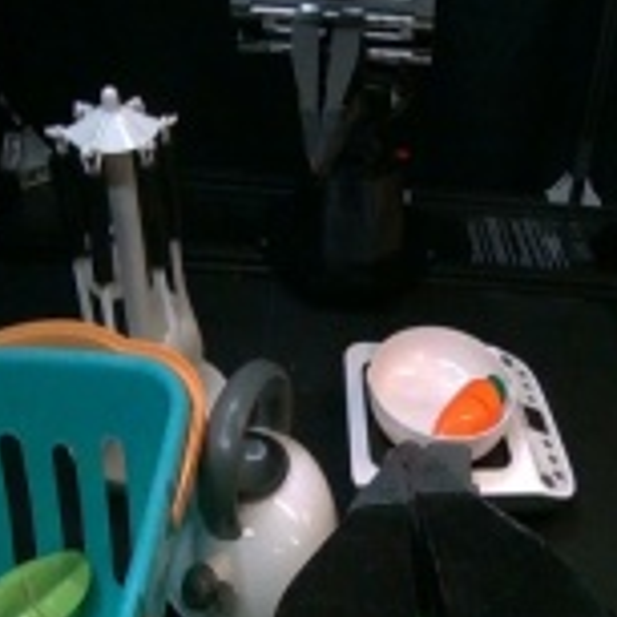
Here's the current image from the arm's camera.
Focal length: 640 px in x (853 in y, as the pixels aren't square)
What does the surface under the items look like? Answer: Dark, nearly black and plain
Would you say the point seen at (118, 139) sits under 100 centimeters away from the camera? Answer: yes
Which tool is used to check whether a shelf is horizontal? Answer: A spirit level
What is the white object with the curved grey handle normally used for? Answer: Boiling water
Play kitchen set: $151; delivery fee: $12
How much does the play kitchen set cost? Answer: $151
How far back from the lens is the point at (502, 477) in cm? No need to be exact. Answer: roughly 47 centimeters
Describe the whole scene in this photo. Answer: A set of toy-like kitchen items sits on a dark surface, including a teal basket with an orange handle, a white kettle, and a stand with hanging utensils. On the right, a pale bowl holding an orange carrot rests on a white device with markings along one side. Dark gripper jaws reach in from the bottom edge.
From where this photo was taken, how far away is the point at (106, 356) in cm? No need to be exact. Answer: roughly 38 centimeters
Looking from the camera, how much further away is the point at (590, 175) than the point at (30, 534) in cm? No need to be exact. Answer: roughly 44 centimeters
